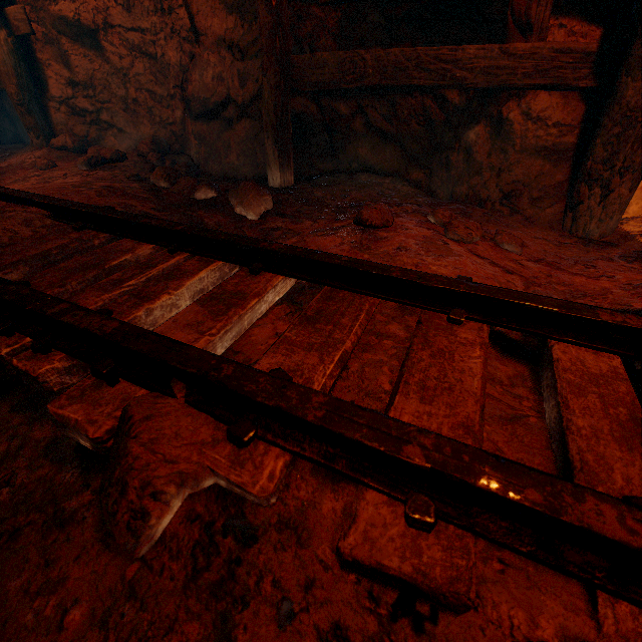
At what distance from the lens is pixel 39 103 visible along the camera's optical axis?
4.15m

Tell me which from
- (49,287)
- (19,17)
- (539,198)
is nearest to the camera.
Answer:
(49,287)

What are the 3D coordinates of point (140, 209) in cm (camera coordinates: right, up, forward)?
(-130, 81, 231)

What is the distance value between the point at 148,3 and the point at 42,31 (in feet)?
5.36

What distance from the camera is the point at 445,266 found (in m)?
1.55

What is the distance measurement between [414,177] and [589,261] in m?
1.82

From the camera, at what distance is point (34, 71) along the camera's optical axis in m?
4.10

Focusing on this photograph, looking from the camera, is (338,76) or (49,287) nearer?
(49,287)

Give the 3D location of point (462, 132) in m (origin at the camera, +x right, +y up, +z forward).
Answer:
(1.20, 1.58, 2.70)

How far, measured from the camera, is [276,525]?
69 centimetres

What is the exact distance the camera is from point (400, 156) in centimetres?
326

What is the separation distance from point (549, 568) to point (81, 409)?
1.09 m

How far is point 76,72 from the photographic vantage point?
13.6ft

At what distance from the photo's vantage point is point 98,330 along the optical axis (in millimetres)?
934

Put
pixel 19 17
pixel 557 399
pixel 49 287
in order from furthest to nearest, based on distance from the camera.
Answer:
pixel 19 17 → pixel 49 287 → pixel 557 399

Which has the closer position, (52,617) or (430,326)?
(52,617)

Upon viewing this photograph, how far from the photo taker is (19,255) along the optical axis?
1.53 meters

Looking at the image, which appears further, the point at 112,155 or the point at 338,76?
the point at 112,155

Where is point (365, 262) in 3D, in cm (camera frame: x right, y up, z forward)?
(18, 24, 131)

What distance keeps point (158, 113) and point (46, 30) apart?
1.45 m

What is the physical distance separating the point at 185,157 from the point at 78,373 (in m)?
4.08

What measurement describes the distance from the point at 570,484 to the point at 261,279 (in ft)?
3.81

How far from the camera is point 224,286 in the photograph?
1321 mm
